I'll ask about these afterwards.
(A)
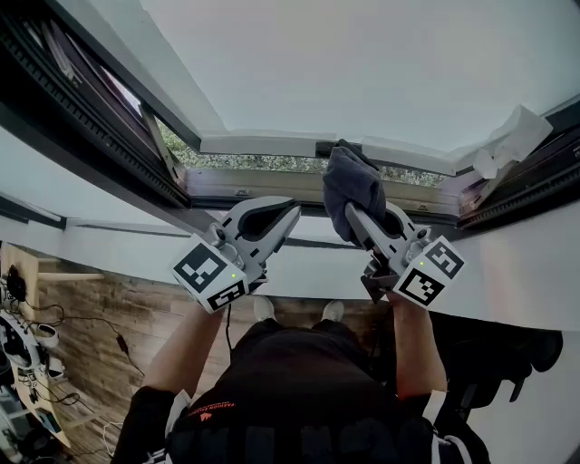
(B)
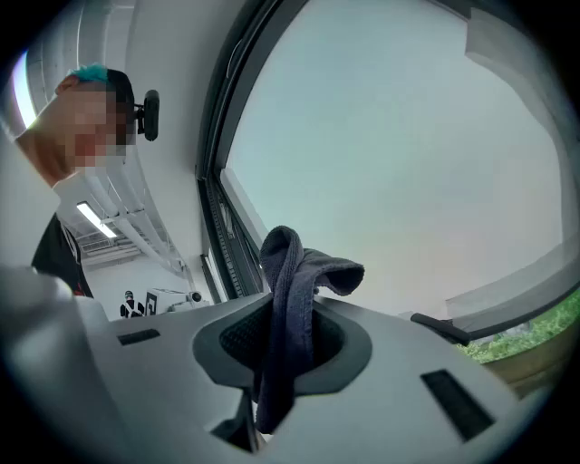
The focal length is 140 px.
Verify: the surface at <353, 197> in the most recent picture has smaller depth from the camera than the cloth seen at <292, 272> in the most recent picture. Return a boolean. false
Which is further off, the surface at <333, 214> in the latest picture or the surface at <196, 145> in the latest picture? the surface at <196, 145> in the latest picture
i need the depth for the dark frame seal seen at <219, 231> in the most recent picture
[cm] 46.0 centimeters
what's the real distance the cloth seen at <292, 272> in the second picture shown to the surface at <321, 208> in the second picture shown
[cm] 22.3 centimeters
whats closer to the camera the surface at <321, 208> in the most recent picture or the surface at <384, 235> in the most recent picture the surface at <384, 235> in the most recent picture
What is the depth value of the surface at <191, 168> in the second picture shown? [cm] 54.9 centimeters
